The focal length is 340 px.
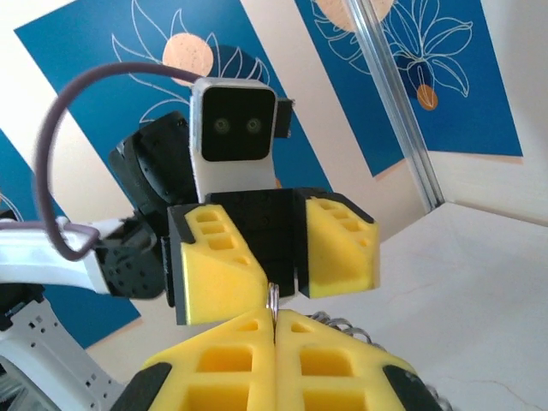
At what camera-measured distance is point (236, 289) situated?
0.123 metres

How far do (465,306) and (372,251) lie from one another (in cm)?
47.9

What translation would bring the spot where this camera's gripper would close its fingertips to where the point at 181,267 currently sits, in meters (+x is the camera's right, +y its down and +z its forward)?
(-0.038, -0.009, 0.040)

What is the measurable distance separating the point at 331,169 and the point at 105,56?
53.7 cm

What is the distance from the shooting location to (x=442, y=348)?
0.481 metres

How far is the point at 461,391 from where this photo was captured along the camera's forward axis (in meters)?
0.416

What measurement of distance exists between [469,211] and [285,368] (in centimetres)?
80.8

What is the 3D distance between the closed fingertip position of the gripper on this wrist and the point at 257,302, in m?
0.028

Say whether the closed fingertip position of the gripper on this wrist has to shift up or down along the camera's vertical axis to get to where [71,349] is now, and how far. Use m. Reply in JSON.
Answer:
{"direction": "down", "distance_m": 0.157}

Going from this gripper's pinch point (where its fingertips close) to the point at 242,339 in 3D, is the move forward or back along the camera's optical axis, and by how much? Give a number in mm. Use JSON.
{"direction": "back", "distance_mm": 21}

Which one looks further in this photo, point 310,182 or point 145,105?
point 310,182

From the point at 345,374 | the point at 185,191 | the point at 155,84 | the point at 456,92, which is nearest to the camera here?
the point at 345,374

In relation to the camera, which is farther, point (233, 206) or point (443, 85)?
point (443, 85)

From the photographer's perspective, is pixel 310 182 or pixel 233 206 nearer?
pixel 233 206

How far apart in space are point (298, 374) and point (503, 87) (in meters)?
0.657

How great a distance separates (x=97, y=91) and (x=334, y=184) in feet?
1.808

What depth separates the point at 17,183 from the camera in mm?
662

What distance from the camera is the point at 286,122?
203 mm

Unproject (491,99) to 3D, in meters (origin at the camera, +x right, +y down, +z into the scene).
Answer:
(0.382, -0.185, 0.582)

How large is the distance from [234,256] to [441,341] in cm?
48.5

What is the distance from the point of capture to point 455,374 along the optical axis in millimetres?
438

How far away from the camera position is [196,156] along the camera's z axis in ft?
0.614

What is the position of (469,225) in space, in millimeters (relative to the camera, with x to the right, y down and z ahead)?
(413, 42, 699)

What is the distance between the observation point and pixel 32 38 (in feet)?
2.048

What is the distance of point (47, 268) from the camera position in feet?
1.059

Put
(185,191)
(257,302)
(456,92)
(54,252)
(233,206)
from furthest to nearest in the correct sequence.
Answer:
(456,92) → (54,252) → (185,191) → (233,206) → (257,302)

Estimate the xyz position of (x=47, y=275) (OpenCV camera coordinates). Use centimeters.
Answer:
(-22.1, 6.9, 32.8)
